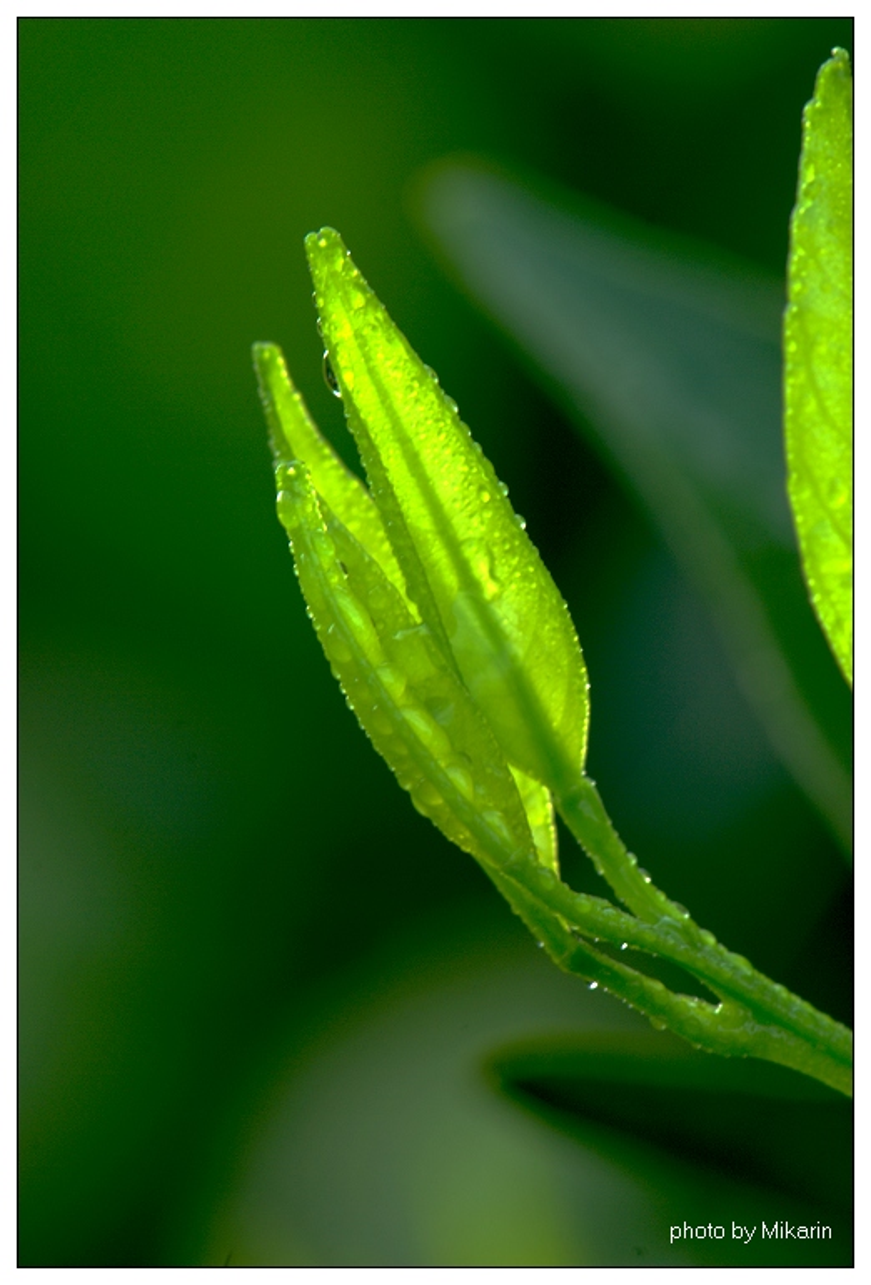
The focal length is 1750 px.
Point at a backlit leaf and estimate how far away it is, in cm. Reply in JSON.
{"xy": [825, 356], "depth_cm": 9.2}
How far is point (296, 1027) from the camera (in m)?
0.129
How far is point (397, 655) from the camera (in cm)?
8.3
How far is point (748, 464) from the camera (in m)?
0.131
